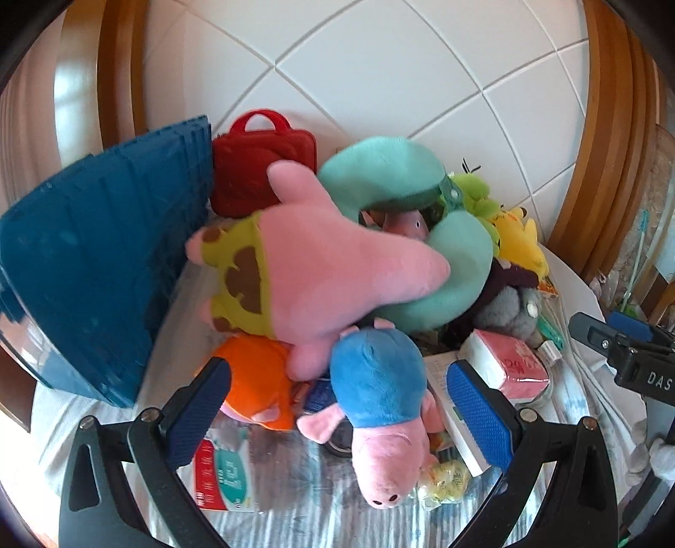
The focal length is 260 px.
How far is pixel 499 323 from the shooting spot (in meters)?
0.308

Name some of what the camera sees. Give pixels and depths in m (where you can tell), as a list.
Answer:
- teal neck pillow (470,256): 0.288 m
- blue shirt (380,405): 0.206 m
- orange plush (257,380): 0.257 m
- pink starfish plush (312,269): 0.226 m
- blue plastic crate (93,261)
- red case (262,168)

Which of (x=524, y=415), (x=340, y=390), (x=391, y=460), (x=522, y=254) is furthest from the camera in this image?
(x=522, y=254)

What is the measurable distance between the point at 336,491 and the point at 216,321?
23.9 centimetres

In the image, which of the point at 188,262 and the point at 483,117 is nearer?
the point at 188,262

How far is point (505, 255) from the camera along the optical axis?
448 millimetres

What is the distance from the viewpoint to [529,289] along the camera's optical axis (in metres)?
0.307

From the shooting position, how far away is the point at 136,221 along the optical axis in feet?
0.770

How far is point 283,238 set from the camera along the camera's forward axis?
0.755 ft

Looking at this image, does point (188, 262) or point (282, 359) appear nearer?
point (282, 359)

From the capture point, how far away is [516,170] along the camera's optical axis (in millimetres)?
659

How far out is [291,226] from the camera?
0.235 metres

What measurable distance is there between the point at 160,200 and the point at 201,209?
0.612 feet

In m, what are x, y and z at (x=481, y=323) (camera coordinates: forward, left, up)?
(0.323, -0.204, -0.054)

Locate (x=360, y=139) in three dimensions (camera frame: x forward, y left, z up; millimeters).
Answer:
(651, -68, 416)

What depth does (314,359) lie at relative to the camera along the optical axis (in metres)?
0.273

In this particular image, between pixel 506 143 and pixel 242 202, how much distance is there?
2.693 ft

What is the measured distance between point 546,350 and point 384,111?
0.685 meters
